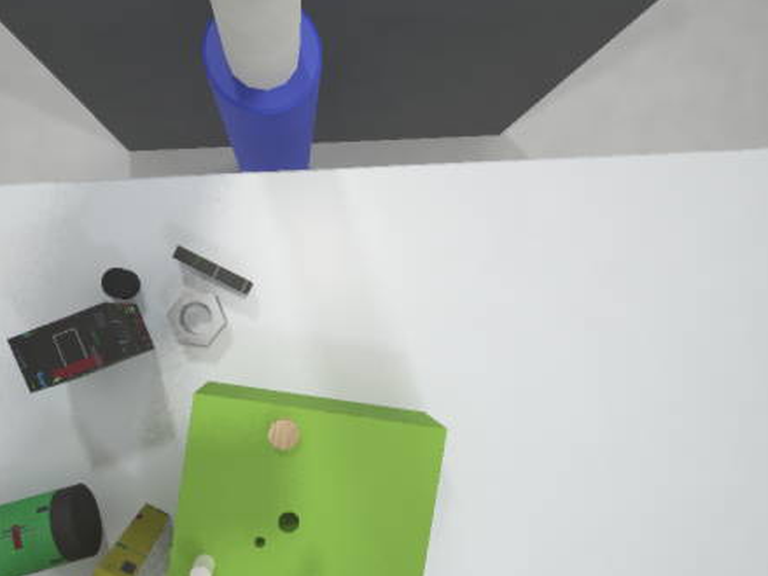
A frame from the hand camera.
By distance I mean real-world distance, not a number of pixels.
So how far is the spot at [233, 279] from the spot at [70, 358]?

13 cm

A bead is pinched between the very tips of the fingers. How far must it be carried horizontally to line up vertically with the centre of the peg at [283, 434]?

1 cm

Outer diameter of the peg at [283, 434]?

2 cm

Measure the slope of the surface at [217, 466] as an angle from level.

0 degrees

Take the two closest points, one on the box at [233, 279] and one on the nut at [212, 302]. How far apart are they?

1 cm

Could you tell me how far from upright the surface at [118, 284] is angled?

90 degrees

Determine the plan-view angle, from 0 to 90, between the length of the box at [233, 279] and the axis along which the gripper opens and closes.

27 degrees

